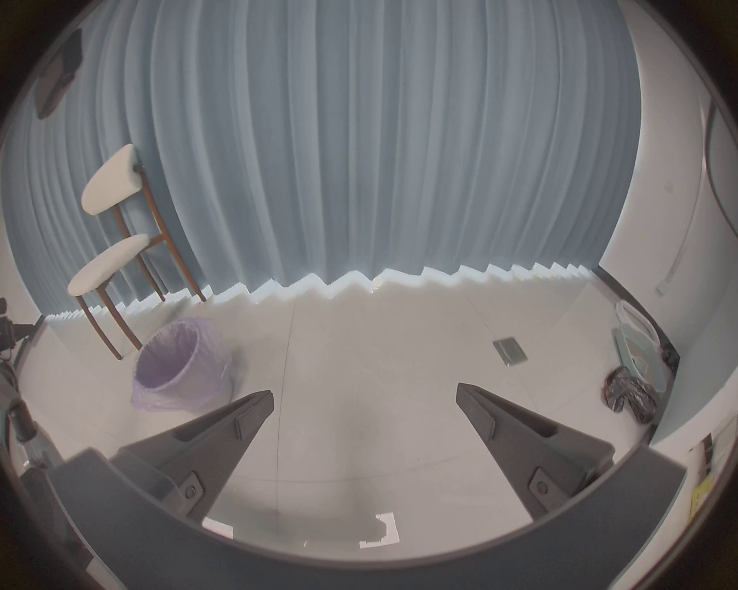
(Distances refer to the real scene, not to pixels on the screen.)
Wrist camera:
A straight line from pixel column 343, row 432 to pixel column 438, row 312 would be 22.4 inches long.
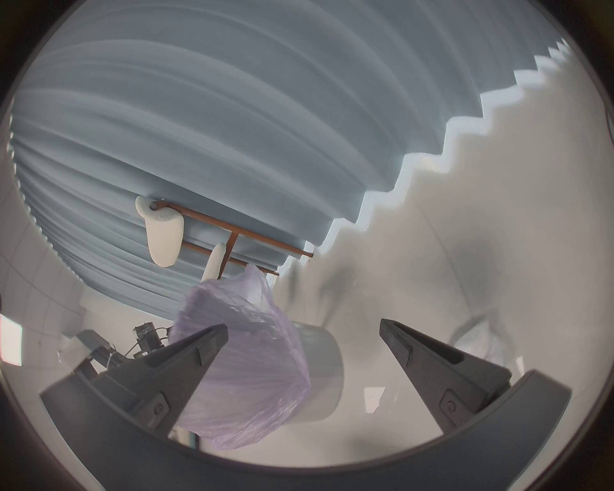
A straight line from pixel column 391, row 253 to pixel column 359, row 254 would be 5.1 inches long.
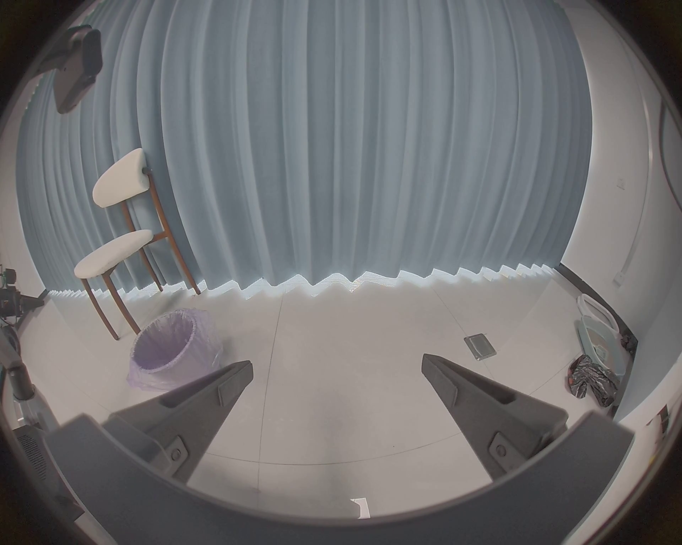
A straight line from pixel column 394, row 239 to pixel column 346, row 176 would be 14.2 inches long.
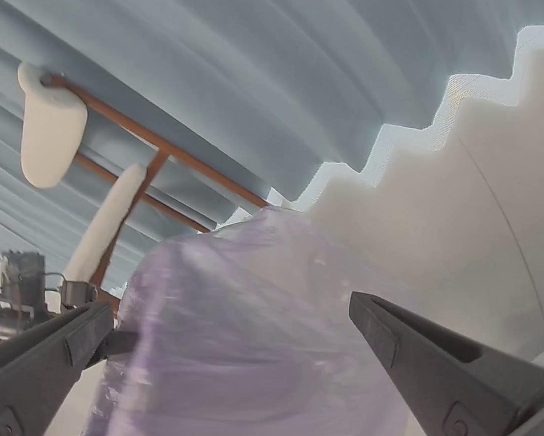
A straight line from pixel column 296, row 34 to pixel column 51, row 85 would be 19.9 inches long.
